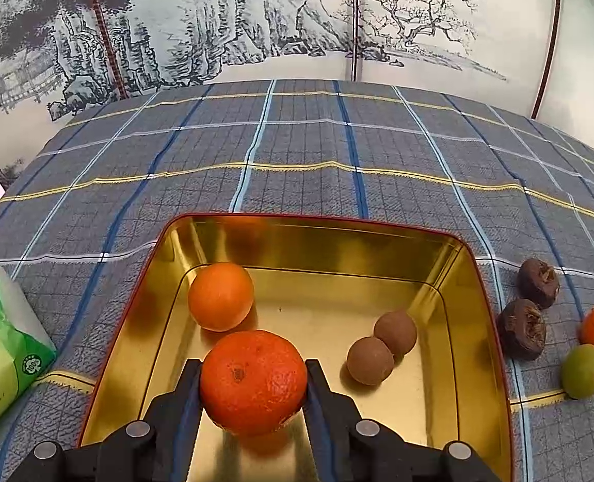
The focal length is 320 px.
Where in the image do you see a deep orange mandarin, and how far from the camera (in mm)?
(253, 382), 90 mm

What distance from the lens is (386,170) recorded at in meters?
0.299

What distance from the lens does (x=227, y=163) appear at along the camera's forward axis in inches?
11.93

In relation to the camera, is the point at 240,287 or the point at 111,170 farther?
the point at 111,170

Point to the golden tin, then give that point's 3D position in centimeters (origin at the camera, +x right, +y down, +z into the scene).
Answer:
(483, 329), at (9.6, 4.0, 13.7)

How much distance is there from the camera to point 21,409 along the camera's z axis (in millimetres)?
115

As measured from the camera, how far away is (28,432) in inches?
3.93

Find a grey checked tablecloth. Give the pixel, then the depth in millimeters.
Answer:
[307,154], 315 millimeters

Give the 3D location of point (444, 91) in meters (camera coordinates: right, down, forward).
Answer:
(0.345, -0.352, 0.620)

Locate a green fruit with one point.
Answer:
(582, 370)

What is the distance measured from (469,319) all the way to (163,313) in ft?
0.569

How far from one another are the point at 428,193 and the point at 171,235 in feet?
0.745

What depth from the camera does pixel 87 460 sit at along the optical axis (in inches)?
2.04

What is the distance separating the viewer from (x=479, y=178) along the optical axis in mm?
309

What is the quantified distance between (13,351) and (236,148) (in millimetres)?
278

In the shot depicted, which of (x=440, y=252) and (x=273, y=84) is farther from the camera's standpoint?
(x=273, y=84)

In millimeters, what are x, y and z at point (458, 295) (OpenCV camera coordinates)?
(97, 29, 171)

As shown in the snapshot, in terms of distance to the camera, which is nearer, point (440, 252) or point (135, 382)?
point (135, 382)

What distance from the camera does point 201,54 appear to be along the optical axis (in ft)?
1.802

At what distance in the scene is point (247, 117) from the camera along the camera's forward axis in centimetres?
38.6

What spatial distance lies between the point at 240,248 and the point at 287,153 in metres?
0.158
